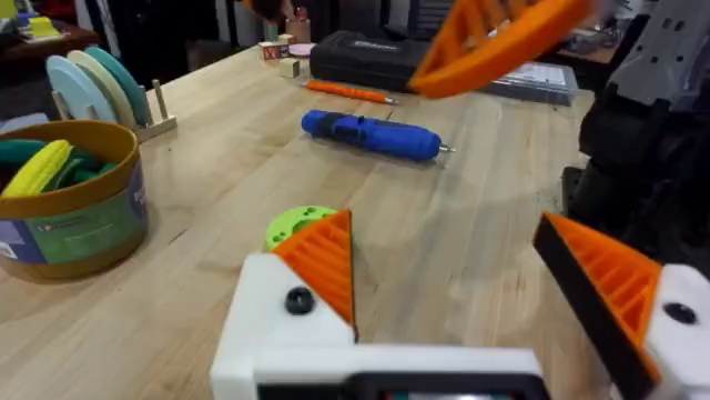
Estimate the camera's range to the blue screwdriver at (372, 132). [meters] Approximately 0.562 m.
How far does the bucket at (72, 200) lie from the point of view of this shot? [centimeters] Approximately 31.5 cm.
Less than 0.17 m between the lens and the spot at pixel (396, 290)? No.
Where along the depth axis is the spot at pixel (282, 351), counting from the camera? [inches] Approximately 4.2 in.
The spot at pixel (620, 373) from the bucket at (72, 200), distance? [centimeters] Approximately 36.4 cm.
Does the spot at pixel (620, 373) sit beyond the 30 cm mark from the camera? No.
